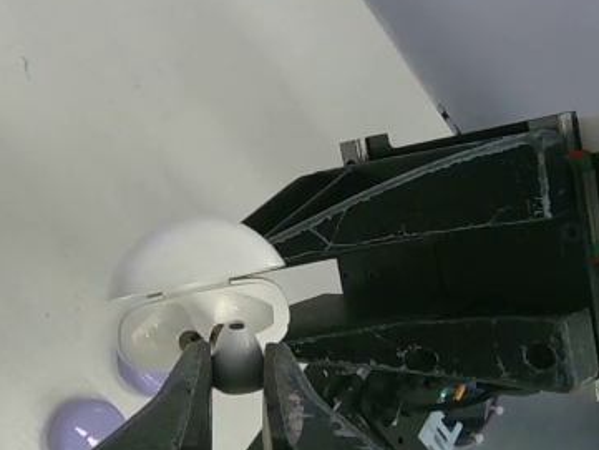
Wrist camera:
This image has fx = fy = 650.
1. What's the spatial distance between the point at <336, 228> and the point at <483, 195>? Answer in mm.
Best guess: 41 millimetres.
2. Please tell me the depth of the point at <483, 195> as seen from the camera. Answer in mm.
The camera is 173 millimetres from the point at <483, 195>.
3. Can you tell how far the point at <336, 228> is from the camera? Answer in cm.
Depth: 18.8 centimetres.
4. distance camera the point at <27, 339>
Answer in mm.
Close to 391 millimetres.
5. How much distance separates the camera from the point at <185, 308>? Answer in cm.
That's 16.6 centimetres.
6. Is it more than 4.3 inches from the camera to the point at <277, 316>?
yes
